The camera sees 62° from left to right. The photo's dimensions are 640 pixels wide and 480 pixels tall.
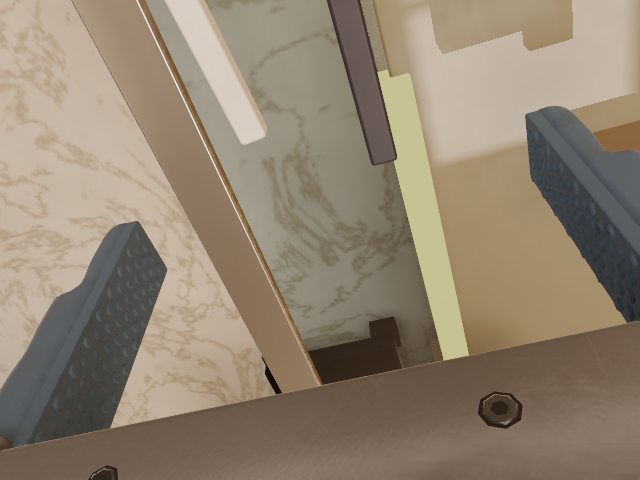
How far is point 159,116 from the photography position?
0.882ft

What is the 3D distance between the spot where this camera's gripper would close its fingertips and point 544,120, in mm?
60

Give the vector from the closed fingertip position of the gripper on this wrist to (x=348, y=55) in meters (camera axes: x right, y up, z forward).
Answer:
(0.010, 0.072, 0.089)

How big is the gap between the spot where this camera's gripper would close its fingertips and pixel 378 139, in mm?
123

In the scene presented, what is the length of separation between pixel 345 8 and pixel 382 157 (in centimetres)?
7.4

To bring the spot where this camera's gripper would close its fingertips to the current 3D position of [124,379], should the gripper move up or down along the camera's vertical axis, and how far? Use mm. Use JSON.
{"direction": "down", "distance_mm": 46}

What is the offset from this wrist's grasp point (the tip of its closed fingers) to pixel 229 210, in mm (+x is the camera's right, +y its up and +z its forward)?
(-54, 5, 147)

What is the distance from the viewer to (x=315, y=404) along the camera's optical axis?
68 millimetres

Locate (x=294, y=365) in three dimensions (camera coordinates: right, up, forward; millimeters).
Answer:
(-18, -88, 377)

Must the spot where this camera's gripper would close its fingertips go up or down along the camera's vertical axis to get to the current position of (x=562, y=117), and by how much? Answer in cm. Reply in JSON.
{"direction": "up", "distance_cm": 1.8}

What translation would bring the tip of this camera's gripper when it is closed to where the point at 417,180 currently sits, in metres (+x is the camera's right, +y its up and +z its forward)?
(0.063, 0.028, 0.209)

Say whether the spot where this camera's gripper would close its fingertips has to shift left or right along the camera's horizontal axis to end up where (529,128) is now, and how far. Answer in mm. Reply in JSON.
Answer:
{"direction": "right", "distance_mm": 51}

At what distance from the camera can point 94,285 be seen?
0.135 m

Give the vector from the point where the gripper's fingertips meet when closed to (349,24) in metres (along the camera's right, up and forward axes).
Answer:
(0.010, 0.083, 0.081)

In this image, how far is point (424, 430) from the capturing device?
0.200ft

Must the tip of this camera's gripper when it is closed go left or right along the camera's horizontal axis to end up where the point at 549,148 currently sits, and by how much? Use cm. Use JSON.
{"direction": "right", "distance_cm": 5.1}

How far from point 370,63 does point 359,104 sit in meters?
0.020

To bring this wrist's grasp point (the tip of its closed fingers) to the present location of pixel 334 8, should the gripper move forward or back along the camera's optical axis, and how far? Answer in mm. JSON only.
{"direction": "forward", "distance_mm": 78}

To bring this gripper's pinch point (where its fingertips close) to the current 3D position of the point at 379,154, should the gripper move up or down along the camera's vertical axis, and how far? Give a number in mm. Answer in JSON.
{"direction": "up", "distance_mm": 32}
